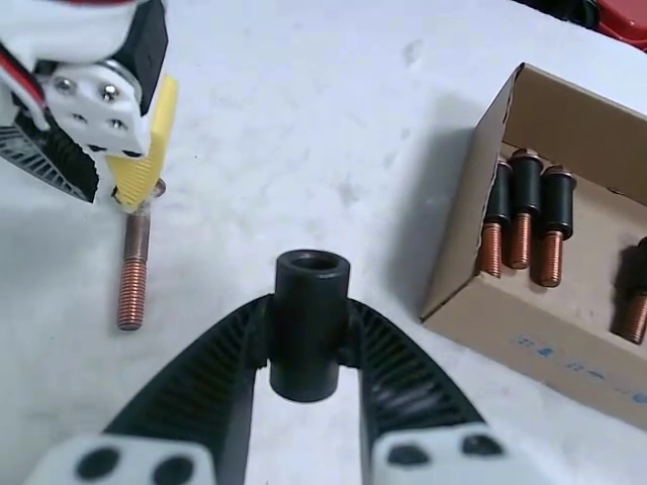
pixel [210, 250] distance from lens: 21.4 centimetres
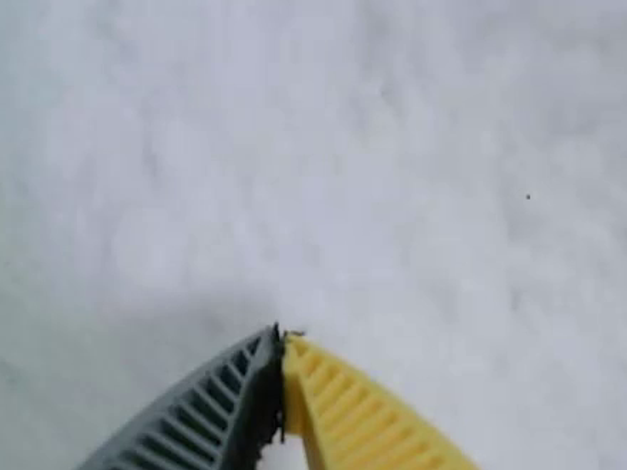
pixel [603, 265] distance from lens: 13.3 centimetres
